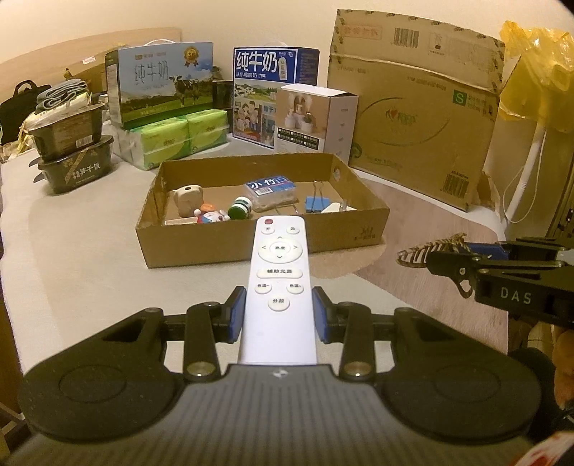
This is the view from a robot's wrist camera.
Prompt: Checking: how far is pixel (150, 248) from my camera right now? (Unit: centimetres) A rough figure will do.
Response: The depth is 29 cm.

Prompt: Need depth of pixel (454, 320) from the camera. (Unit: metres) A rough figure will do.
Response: Estimated at 0.27 m.

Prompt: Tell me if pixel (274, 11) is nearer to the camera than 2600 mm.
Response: Yes

